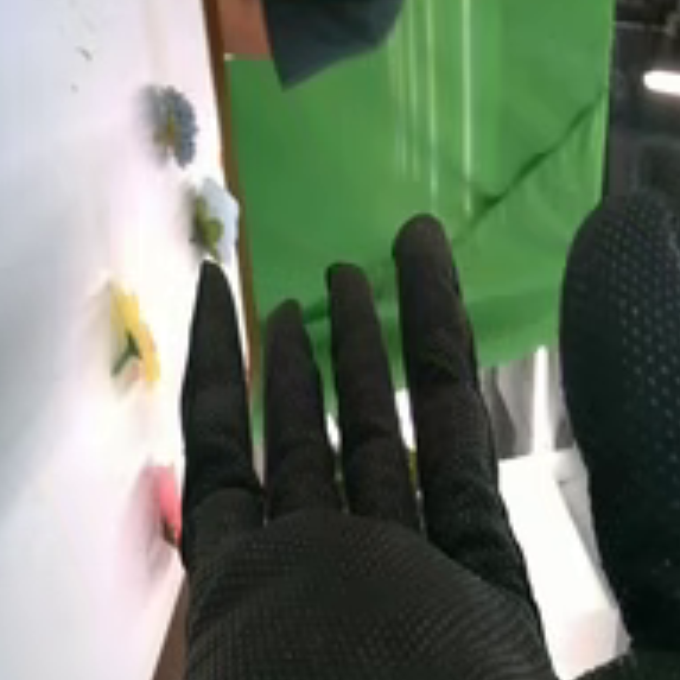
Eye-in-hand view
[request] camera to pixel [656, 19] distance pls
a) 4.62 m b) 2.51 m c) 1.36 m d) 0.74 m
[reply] b) 2.51 m
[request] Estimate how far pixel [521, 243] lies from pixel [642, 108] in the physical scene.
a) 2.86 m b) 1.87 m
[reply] b) 1.87 m
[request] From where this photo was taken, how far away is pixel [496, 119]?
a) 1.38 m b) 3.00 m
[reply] a) 1.38 m
